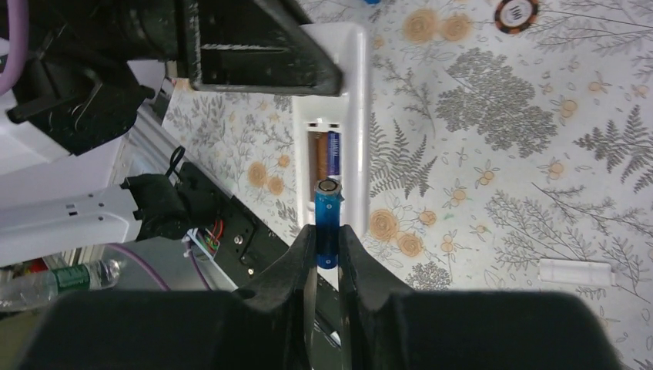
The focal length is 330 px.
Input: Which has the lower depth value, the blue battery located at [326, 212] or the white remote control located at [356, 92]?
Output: The blue battery
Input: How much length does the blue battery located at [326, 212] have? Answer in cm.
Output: 3.9 cm
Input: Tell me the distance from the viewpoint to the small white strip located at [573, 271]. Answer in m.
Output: 0.317 m
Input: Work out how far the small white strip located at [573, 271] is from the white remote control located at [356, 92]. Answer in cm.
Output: 28.9 cm
